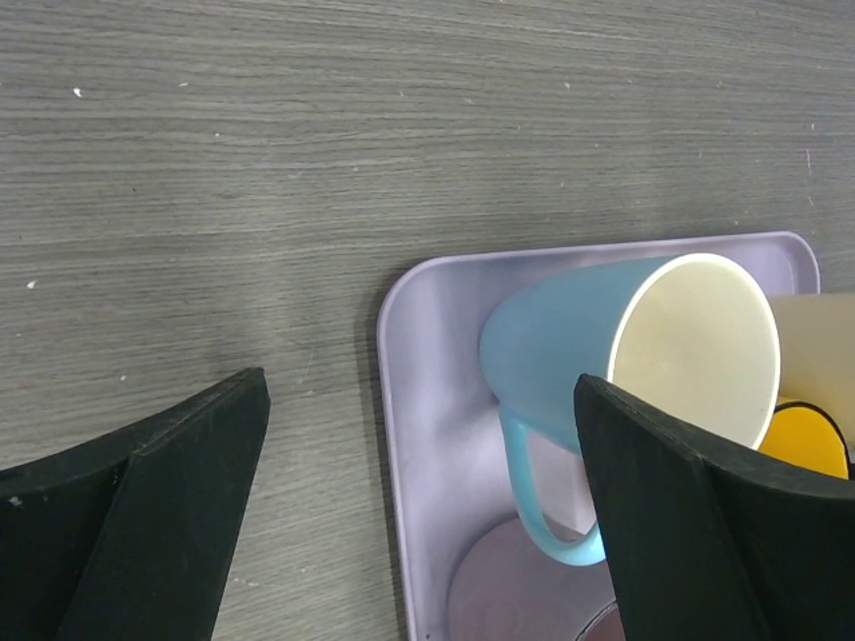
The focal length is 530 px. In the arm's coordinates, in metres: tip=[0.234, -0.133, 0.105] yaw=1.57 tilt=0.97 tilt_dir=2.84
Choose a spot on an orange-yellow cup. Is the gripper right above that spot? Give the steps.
Orange-yellow cup: at (803, 437)
Spot straight below the gripper: (339, 364)
Offset right in the picture ≈ 0.200 m
Offset up in the picture ≈ -0.032 m
Picture right, in the arm's axes = (cos(yaw), sin(yaw)) = (cos(1.57), sin(1.57)) = (0.001, 1.000)
Picture up, in the arm's axes = (-sin(yaw), cos(yaw)) = (-1.000, 0.001)
Move = offset right × picture right + offset up × picture up = 0.200 × (0.001, 1.000) + (-0.032) × (-1.000, 0.001) = (0.032, 0.200) m
New position = tip + move = (0.234, -0.133) + (0.032, 0.200) = (0.266, 0.067) m
Distance to move = √(0.032² + 0.200²) = 0.203 m
Lined up (within 0.02 m)? 0.203 ≥ 0.02, so no
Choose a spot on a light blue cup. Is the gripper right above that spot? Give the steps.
Light blue cup: at (677, 330)
Spot straight below the gripper: (339, 364)
Offset right in the picture ≈ 0.119 m
Offset up in the picture ≈ 0.017 m
Picture right, in the arm's axes = (cos(yaw), sin(yaw)) = (cos(1.57), sin(1.57)) = (0.001, 1.000)
Picture up, in the arm's axes = (-sin(yaw), cos(yaw)) = (-1.000, 0.001)
Move = offset right × picture right + offset up × picture up = 0.119 × (0.001, 1.000) + 0.017 × (-1.000, 0.001) = (-0.017, 0.119) m
New position = tip + move = (0.234, -0.133) + (-0.017, 0.119) = (0.217, -0.014) m
Distance to move = √((-0.017)² + 0.119²) = 0.120 m
Lined up (within 0.02 m)? 0.120 ≥ 0.02, so no
